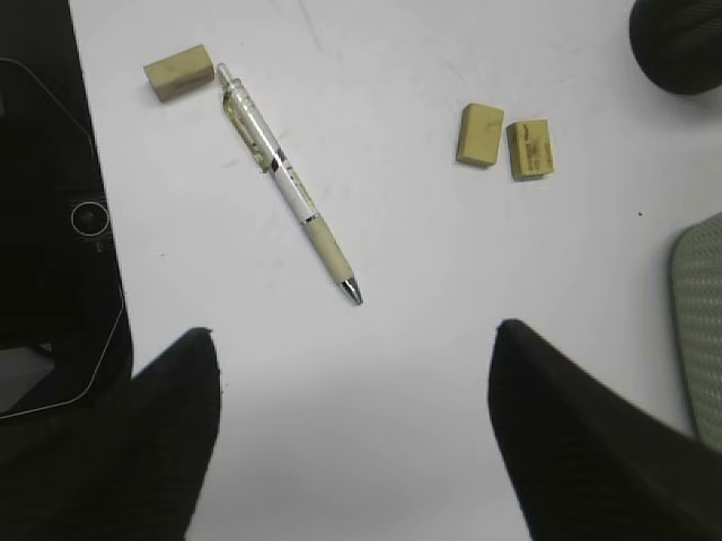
Seen from the camera, the surface at column 448, row 321 lies at a depth of 12.4 inches.
As the crow flies, the surface at column 59, row 209 to the surface at column 329, row 192 is 22.4 inches.
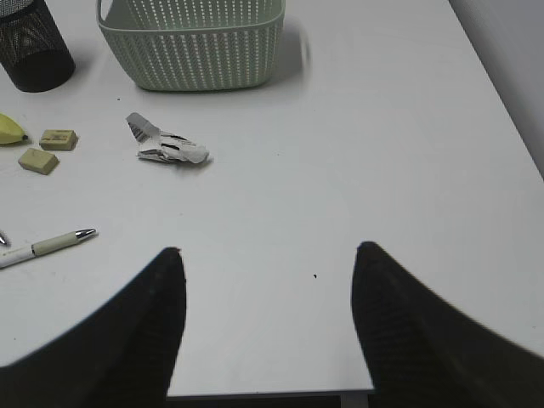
Seen from the camera, the surface at column 170, row 263 lies at a depth of 4.1 inches.
As the crow flies, the surface at column 521, row 292 to the surface at column 143, row 323 is 14.0 inches.
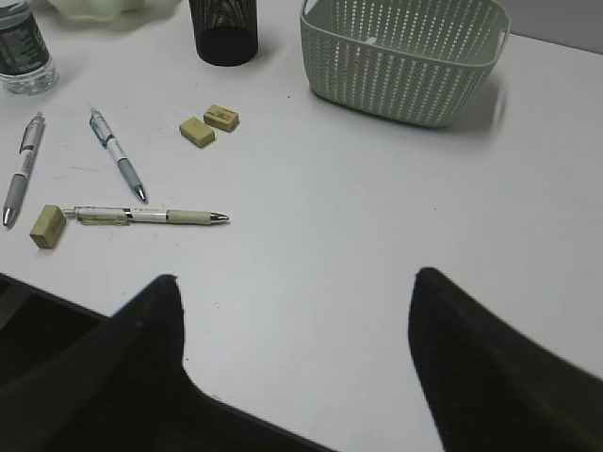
Seen from the camera, the surface at column 256, row 172 lies at a depth of 18.2 inches.
As the crow flies, the surface at column 546, row 411 to the surface at column 317, row 272 is 13.1 inches.
